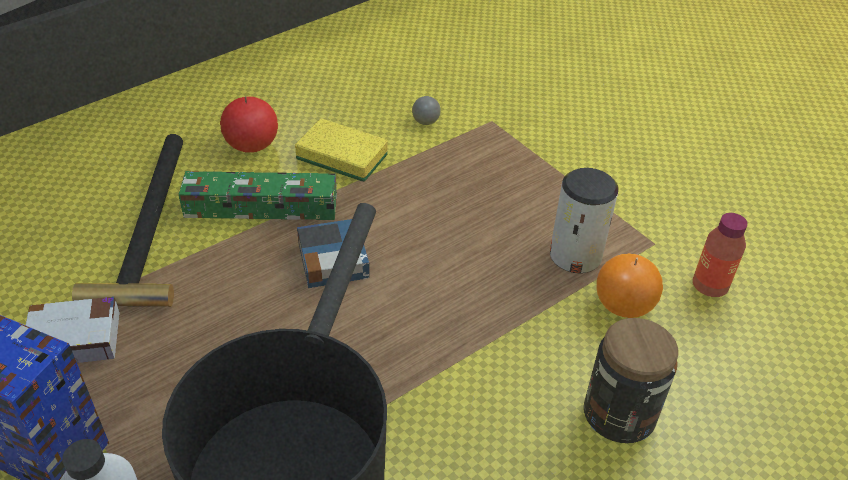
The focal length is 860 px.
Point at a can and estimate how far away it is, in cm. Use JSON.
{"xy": [583, 219], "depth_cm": 100.5}
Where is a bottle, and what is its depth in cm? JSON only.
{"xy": [721, 256], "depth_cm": 100.5}
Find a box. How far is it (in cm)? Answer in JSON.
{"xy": [80, 326], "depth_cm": 95.0}
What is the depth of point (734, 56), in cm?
145.2
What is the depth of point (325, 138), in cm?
121.2
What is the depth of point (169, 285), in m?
1.003
